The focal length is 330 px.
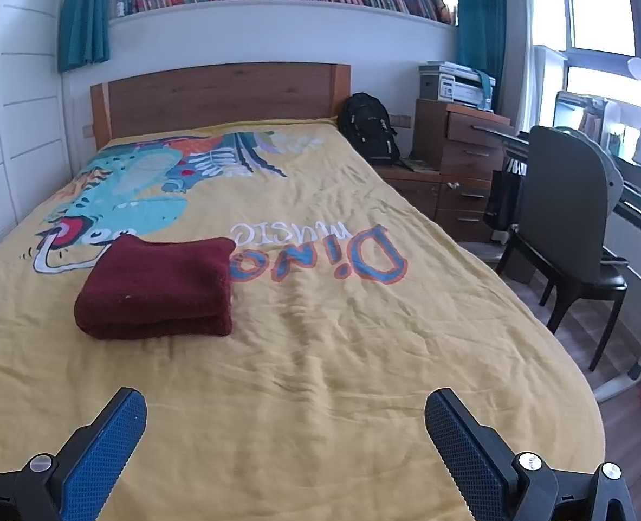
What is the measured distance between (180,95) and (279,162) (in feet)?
2.907

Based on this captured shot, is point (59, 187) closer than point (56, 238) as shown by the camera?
No

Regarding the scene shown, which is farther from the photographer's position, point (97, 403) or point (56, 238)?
point (56, 238)

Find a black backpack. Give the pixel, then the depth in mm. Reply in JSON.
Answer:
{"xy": [367, 130], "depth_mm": 1751}

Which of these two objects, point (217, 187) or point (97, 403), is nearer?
point (97, 403)

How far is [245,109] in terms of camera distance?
175.7 cm

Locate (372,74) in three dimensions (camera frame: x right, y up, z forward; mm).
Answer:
(341, 1153, 1829)

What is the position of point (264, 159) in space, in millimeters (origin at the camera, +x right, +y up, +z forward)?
(-228, 428, 1360)

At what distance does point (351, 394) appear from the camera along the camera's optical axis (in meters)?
0.372

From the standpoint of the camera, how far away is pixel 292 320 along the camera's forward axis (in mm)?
475

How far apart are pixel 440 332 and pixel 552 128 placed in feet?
2.857

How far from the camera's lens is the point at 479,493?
0.063 meters

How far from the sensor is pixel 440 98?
5.576 ft

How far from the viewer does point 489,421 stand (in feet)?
1.095

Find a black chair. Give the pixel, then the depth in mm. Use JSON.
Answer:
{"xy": [565, 225], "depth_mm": 863}

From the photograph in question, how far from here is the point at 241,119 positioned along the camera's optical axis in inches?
69.82

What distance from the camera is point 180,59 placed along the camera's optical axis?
1590mm

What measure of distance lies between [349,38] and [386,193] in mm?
1261

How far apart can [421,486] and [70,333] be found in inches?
20.87
